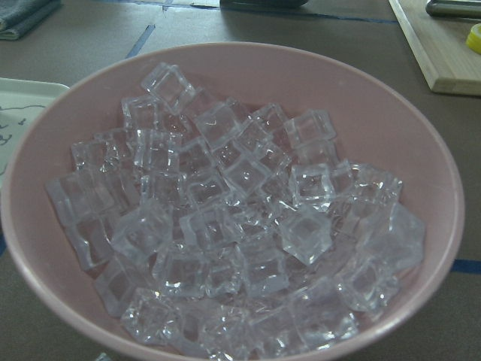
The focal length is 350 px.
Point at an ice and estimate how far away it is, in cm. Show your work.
Pixel: (166, 83)
Endpoints: (153, 70), (188, 102)
Size in pixels = √((188 − 153)² + (102 − 70)²) = 47 px
Actual size ≈ 3.0 cm
Distance from the camera = focal length × actual size / size in pixels = 350 × 3.0 / 47 = 22.3 cm
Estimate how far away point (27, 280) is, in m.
0.115
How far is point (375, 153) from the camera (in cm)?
21.7
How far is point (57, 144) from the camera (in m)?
0.184
